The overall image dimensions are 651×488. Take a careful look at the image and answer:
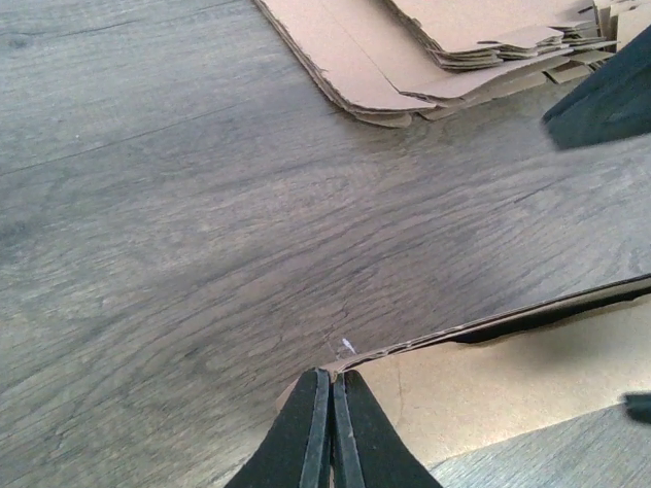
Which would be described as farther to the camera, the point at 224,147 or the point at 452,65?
the point at 452,65

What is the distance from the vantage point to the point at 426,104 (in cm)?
32.9

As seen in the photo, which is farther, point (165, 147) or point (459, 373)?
point (165, 147)

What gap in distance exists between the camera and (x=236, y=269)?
0.267 m

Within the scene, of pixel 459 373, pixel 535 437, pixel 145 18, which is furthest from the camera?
pixel 145 18

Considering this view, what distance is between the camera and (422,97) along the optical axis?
0.352m

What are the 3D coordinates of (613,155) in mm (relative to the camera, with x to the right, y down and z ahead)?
(274, -84, 378)

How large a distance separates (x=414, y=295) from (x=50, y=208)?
252 mm

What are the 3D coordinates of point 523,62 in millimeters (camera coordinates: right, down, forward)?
(183, -167, 368)

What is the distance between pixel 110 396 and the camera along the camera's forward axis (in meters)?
0.218

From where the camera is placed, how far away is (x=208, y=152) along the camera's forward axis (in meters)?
0.311

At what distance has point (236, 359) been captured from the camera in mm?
238

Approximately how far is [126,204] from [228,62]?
16.9 centimetres

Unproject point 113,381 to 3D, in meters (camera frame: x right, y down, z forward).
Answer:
(-0.118, 0.076, 0.222)

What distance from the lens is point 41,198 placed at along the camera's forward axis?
0.272m

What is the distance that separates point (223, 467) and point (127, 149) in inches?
9.04

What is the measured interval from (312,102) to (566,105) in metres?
0.275

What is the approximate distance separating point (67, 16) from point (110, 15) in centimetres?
3.6

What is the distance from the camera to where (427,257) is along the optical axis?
292mm

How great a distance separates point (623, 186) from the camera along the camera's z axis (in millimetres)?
359

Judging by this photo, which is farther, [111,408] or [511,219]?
[511,219]

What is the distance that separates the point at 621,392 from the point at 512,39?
376 mm

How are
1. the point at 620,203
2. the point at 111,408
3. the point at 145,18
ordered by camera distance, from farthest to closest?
the point at 145,18, the point at 620,203, the point at 111,408
